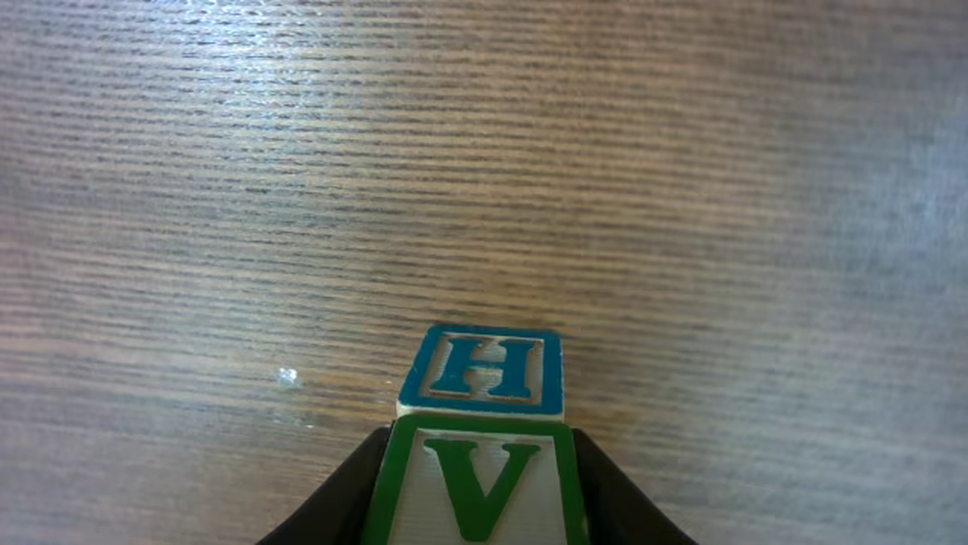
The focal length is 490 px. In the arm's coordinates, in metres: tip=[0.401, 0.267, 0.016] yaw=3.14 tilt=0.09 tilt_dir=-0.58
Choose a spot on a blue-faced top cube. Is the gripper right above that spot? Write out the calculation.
Blue-faced top cube: pixel (486, 371)
Where the gripper would land: (487, 377)
Gap right in the image: about 0.001 m
Gap up in the image: about 0.015 m
Image right, in the arm's axes = (cos(yaw), sin(yaw)) = (cos(3.14), sin(3.14)) = (-1.000, 0.002)
Image up, in the arm's axes = (-sin(yaw), cos(yaw)) = (-0.002, -1.000)
Move = gap right * image right + gap up * image up = 0.001 * (-1.000, 0.002) + 0.015 * (-0.002, -1.000) = (-0.001, -0.015) m
Target = tip + move = (0.401, 0.267) + (-0.001, -0.015) = (0.400, 0.252) m
Distance to move = sqrt((-0.001)^2 + (-0.015)^2) = 0.015 m
Lined up (within 0.02 m)? 0.015 < 0.02, so yes
